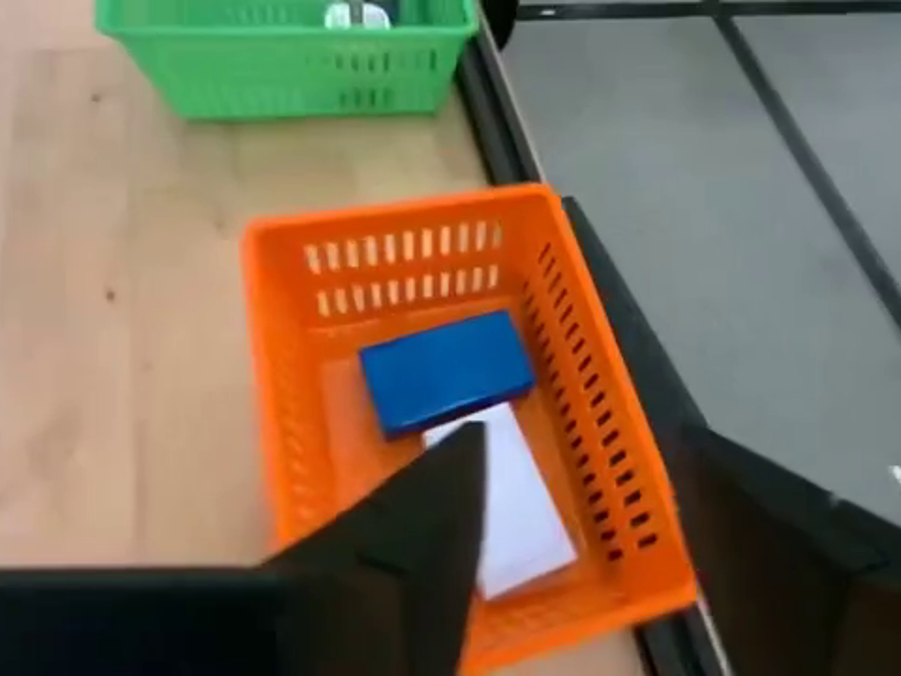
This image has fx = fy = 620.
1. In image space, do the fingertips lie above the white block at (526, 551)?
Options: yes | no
yes
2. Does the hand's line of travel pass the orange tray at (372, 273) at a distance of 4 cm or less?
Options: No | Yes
No
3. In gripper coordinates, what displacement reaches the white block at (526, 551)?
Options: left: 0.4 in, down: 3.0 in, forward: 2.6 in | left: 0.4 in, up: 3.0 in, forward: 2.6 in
left: 0.4 in, down: 3.0 in, forward: 2.6 in
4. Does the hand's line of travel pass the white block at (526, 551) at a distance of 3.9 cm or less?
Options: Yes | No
No
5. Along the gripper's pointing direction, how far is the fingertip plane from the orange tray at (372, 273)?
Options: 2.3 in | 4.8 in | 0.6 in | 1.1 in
4.8 in
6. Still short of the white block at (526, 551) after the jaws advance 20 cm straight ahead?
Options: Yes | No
No
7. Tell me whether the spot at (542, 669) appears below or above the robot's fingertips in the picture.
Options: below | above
below
